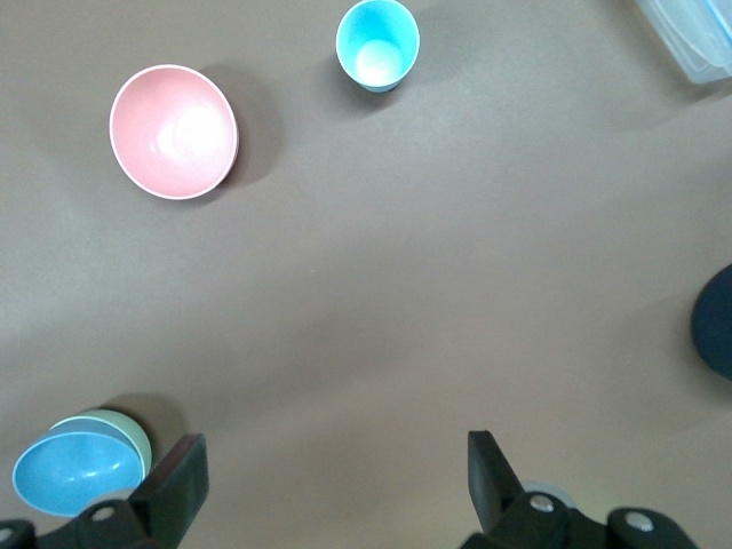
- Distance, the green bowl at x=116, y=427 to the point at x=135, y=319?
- around 5.2 inches
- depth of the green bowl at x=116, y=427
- around 21.0 inches
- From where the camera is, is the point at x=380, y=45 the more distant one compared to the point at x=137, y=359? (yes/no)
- no
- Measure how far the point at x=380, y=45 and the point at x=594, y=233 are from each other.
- around 12.5 inches
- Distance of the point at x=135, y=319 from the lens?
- around 22.0 inches
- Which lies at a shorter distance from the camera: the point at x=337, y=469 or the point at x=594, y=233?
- the point at x=594, y=233
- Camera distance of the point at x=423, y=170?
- around 19.7 inches
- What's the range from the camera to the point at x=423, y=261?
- around 20.6 inches
